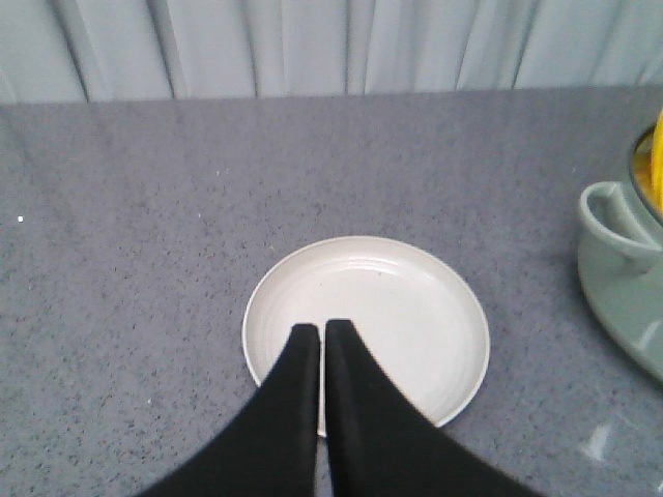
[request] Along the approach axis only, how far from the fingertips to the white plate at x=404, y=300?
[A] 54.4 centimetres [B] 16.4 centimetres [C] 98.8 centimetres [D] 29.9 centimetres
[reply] [D]
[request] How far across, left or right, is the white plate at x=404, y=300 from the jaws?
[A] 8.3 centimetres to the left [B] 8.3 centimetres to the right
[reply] [B]
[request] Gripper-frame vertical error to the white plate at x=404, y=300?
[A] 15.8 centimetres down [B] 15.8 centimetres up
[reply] [A]
